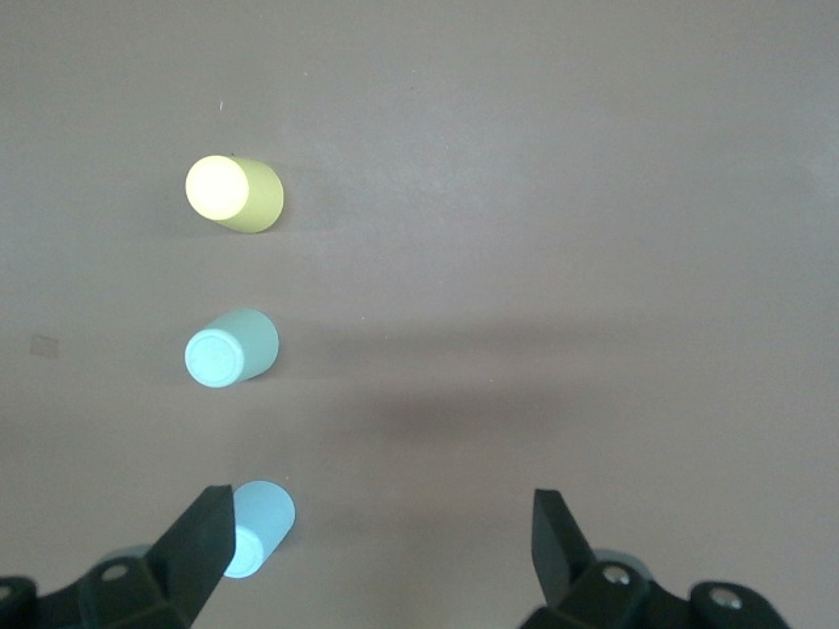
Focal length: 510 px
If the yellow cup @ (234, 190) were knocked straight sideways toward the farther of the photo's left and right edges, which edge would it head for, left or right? right
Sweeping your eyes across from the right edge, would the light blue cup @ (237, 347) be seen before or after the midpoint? after
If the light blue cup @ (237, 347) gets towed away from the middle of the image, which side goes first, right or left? left
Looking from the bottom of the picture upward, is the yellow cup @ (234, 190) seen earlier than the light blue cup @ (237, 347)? no
